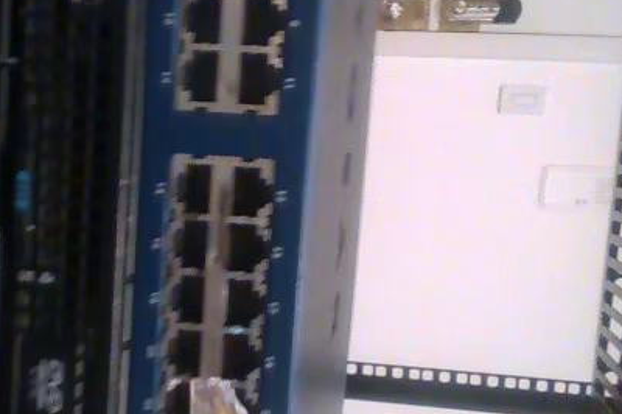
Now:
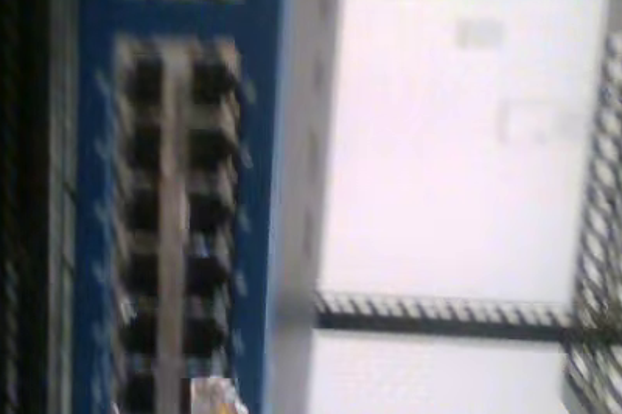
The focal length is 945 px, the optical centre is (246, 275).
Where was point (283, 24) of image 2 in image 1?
[311, 143]
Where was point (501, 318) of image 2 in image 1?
[530, 391]
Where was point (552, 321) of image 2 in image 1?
[581, 395]
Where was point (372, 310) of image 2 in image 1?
[403, 381]
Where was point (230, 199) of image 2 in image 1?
[262, 287]
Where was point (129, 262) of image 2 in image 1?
[177, 337]
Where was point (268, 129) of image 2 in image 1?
[298, 229]
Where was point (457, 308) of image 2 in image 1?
[487, 381]
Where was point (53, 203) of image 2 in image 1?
[117, 289]
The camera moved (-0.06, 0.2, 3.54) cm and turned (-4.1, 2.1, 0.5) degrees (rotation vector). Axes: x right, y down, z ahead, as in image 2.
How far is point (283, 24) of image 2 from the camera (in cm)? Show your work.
Match in image 1: (311, 143)
Lens distortion: small
With the camera's turn undone = (311, 143) rotated by (4.1, -2.1, -0.5) degrees = (275, 73)
Parallax in y = 73 - 24 = 49 px
Pixels from centre = 73 - 275 = -202 px
Depth = (focal length * move down - pixels from centre * move ahead) / parallax = (945 * 0.2 - (-202) * 3.54) / 49 = (189 - (-715.08)) / 49 = 904.08 / 49 = 18.5 cm
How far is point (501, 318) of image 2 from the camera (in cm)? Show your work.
Match in image 1: (530, 391)
Lens distortion: small
With the camera's turn undone = (530, 391) rotated by (4.1, -2.1, -0.5) degrees = (492, 320)
Parallax in x = 492 - 501 = -9 px, too small to triangulate
Depth by eye ≈ 89.8 cm
